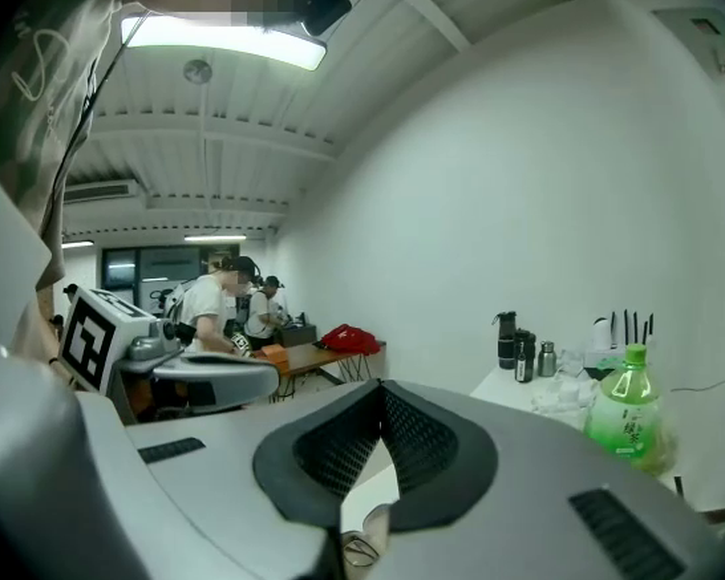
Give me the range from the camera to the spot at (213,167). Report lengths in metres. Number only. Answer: 2.14
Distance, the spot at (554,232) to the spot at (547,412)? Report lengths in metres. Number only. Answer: 0.71
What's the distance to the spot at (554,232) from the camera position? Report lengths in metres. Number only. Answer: 0.62
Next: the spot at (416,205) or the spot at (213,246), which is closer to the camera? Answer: spot at (416,205)
